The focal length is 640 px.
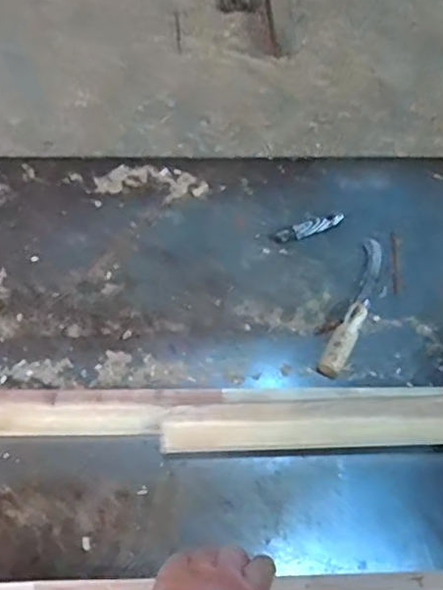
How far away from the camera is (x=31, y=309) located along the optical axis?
2.339 ft

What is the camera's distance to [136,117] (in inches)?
73.82

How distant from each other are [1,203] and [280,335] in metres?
0.368

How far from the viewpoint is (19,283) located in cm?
72.9

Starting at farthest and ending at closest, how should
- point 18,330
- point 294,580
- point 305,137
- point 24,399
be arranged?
point 305,137 > point 18,330 > point 24,399 > point 294,580

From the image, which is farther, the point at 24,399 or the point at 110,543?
the point at 24,399

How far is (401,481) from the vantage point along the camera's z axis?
0.592 metres

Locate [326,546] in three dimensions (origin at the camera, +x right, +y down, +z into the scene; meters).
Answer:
(0.100, 0.239, 0.572)

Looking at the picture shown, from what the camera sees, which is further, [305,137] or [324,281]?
[305,137]

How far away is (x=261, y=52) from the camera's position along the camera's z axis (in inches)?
83.04

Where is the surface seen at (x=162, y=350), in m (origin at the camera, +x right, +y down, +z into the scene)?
(-0.063, 0.061, 0.683)

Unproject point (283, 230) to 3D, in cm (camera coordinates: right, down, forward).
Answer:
(7.3, -7.0, 75.2)

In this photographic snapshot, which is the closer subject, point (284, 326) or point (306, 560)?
point (306, 560)

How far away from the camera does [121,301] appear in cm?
71.5

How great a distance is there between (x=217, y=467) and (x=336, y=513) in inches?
4.93

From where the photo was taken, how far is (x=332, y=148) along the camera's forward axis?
6.280 feet

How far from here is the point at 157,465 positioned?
61.0cm

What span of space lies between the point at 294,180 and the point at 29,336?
0.361 metres

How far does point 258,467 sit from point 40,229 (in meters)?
0.378

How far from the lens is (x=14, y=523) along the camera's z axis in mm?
588

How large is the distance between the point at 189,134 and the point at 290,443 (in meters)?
1.368

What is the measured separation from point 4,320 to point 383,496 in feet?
1.450

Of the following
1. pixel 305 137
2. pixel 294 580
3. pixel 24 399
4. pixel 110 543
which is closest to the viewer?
pixel 294 580
